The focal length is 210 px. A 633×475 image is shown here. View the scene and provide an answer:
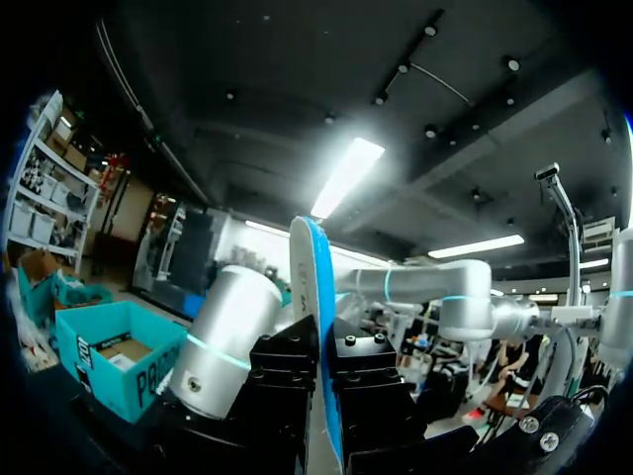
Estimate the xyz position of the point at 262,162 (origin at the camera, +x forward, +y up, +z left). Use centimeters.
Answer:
(301.7, 126.1, 94.1)

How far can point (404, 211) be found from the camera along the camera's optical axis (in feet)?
10.73

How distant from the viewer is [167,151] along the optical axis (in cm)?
254.0

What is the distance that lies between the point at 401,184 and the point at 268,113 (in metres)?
1.90

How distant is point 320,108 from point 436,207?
2066 millimetres

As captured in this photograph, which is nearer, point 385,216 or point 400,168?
point 400,168

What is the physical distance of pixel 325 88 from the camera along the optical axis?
1632mm

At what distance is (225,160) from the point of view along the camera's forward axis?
10.476 feet

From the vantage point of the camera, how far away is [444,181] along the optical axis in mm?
2400

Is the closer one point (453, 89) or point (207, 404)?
point (207, 404)

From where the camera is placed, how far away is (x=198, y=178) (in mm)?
3304

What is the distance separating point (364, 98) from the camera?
5.379 ft

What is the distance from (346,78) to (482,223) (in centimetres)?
289.0

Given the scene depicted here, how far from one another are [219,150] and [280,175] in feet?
3.81

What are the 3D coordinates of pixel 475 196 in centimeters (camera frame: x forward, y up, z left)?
(234.3, 66.6, -216.3)

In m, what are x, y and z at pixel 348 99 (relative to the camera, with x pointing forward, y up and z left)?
(1.701, 1.417, -0.255)

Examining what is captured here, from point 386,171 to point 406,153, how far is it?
17.55 inches

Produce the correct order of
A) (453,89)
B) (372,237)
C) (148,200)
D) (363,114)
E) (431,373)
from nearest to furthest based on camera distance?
(453,89), (431,373), (363,114), (148,200), (372,237)

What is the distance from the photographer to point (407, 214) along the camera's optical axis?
3332 mm

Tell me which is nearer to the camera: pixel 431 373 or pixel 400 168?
pixel 431 373

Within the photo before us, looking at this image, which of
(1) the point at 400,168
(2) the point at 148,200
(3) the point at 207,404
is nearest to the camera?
(3) the point at 207,404

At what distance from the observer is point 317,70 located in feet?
4.73

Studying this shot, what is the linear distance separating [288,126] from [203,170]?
1.97 m
